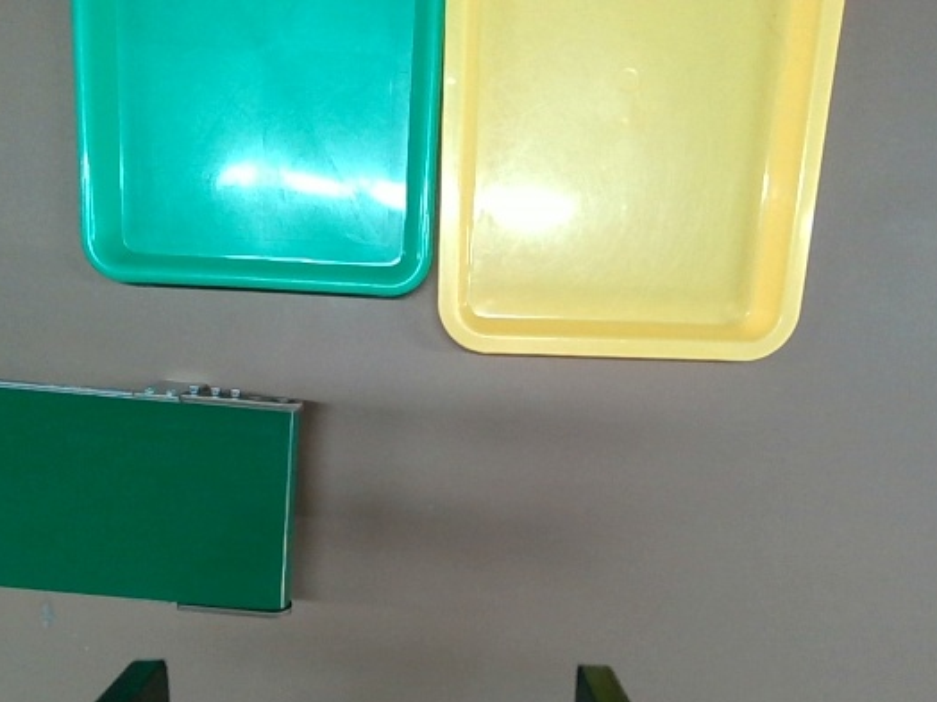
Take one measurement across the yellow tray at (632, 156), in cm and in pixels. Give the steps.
Real size ≈ 26.3 cm
Edges: (443, 170), (815, 181)
Apparent size = sqrt((815 - 443)^2 + (181 - 170)^2) = 372 px
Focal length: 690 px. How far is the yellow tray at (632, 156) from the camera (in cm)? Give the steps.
Depth = focal length * real size / apparent size = 690 * 26.3 / 372 = 48.8 cm
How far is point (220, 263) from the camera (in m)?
0.516
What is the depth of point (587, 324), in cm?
52.6
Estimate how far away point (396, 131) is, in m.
0.501
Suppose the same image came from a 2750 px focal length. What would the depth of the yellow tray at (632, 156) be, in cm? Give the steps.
Depth = focal length * real size / apparent size = 2750 * 26.3 / 372 = 194.4 cm
